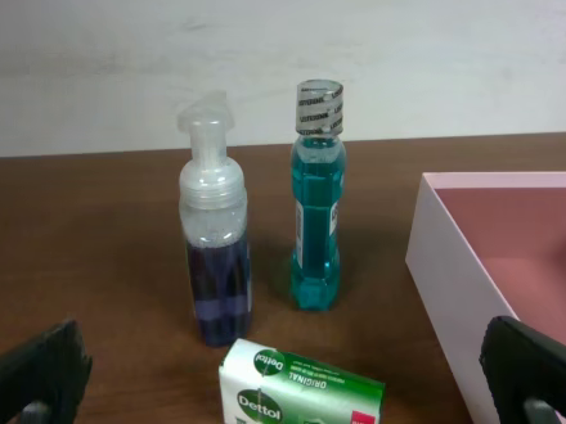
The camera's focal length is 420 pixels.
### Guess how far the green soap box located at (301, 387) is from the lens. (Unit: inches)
Maybe 8.4 inches.

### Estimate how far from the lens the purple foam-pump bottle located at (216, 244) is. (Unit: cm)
Its depth is about 26.4 centimetres.

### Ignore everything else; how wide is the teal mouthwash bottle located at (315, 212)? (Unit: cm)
Roughly 3.3 centimetres.

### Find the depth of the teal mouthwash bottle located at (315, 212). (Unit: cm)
It's roughly 28.8 centimetres from the lens.

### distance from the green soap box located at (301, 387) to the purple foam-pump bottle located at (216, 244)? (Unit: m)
That's roughly 0.099 metres.

